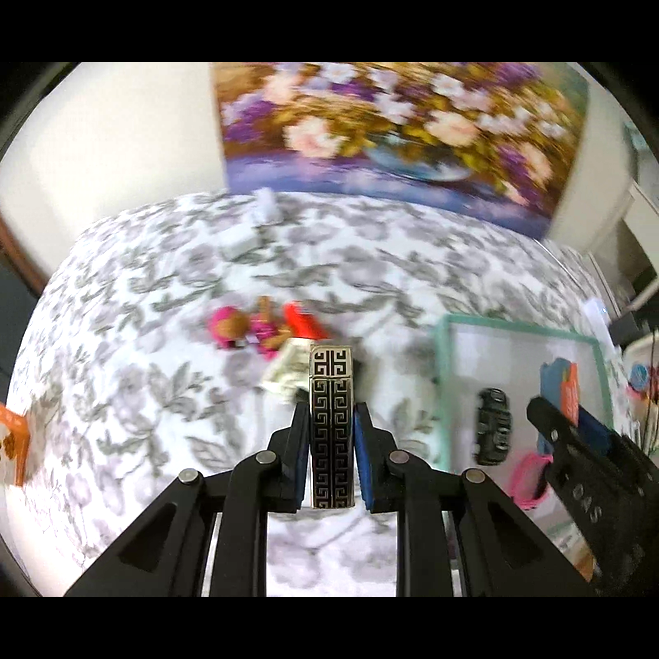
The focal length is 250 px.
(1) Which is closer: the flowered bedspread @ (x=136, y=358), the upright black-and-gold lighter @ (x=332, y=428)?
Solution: upright black-and-gold lighter
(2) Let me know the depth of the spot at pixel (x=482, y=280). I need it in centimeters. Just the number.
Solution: 27.6
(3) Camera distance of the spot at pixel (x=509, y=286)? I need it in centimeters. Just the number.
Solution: 27.4
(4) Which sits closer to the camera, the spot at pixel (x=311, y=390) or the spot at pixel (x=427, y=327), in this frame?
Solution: spot at pixel (x=311, y=390)
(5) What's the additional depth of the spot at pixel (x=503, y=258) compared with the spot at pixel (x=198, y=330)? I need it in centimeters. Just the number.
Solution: 5.4
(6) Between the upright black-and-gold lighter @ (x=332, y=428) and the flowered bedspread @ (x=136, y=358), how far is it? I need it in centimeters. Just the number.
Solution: 25.0
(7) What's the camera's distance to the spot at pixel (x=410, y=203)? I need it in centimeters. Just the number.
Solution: 34.3
